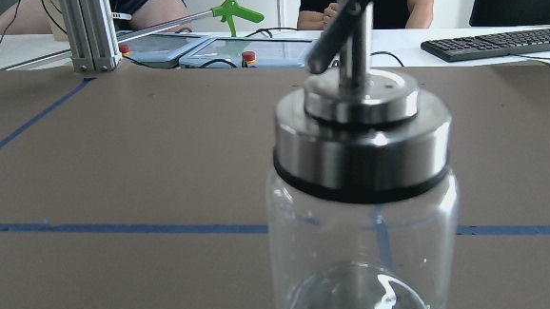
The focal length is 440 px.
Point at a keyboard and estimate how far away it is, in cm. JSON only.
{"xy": [544, 40], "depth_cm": 111.5}
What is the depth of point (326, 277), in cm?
12.3
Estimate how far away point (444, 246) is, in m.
0.153
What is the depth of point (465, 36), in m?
1.161
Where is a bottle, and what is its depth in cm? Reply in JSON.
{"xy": [363, 197], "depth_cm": 11.2}
